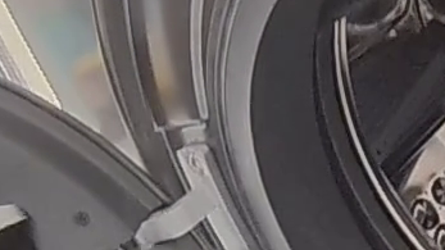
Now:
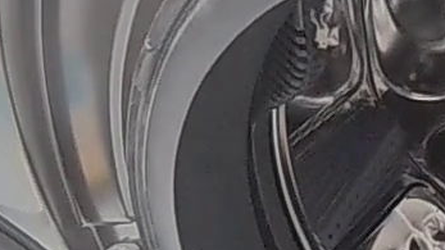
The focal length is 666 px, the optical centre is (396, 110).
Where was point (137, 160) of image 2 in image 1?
[216, 64]
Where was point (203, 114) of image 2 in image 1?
[280, 21]
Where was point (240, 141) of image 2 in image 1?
[306, 52]
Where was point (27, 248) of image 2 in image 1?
[104, 149]
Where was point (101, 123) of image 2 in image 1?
[175, 37]
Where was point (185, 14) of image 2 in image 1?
out of view
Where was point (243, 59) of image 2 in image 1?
out of view
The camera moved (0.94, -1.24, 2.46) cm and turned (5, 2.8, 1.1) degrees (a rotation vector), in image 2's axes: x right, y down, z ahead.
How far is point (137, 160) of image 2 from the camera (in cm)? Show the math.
Match in image 1: (216, 64)
Lens distortion: too large to triangulate
Estimated depth ≈ 23.2 cm
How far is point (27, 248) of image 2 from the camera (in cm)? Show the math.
Match in image 1: (104, 149)
Lens distortion: too large to triangulate
Estimated depth ≈ 27.4 cm
